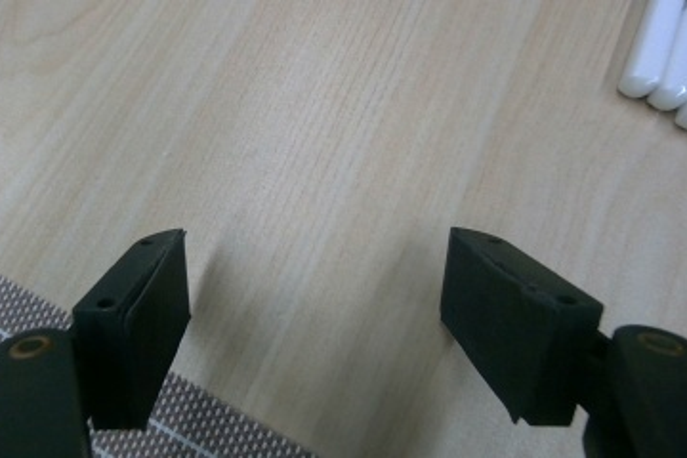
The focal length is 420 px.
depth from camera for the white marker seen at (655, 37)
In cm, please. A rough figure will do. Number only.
11
